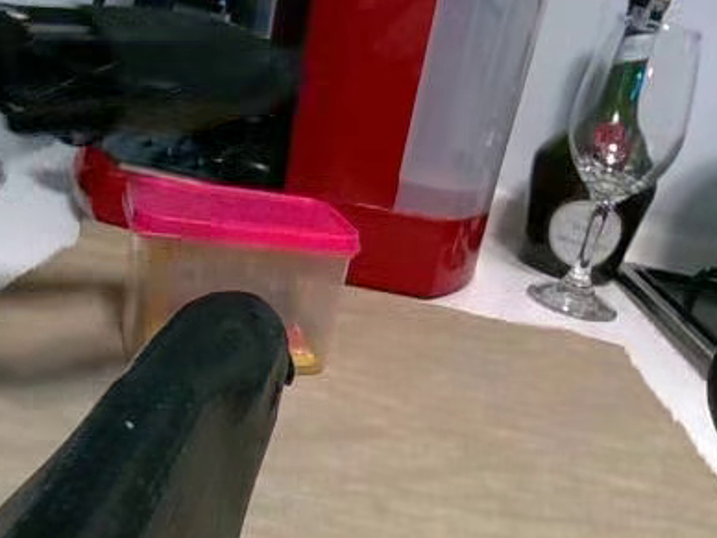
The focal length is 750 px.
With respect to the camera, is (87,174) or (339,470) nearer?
(339,470)

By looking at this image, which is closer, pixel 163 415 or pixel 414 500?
pixel 163 415

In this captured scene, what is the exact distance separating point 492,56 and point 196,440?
41.3 cm

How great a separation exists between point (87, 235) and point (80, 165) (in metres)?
0.065

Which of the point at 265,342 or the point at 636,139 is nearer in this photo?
the point at 265,342

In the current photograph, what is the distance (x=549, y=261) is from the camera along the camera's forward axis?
1.945ft

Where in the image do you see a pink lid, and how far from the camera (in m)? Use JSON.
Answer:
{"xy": [241, 213], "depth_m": 0.315}

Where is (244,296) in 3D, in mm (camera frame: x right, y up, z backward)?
(-14, -4, -99)

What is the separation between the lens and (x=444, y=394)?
1.137ft

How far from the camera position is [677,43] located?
473mm

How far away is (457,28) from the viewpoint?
0.428m

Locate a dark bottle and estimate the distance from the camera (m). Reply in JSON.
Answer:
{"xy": [551, 196], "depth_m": 0.581}

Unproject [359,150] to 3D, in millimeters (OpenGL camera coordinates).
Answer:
(2, 70, -448)

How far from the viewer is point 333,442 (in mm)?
288

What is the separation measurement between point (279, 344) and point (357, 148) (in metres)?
0.359

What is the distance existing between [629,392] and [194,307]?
34.6cm

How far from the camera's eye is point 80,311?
13.93 inches

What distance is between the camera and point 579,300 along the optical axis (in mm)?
524

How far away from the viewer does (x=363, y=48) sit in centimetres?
42.9
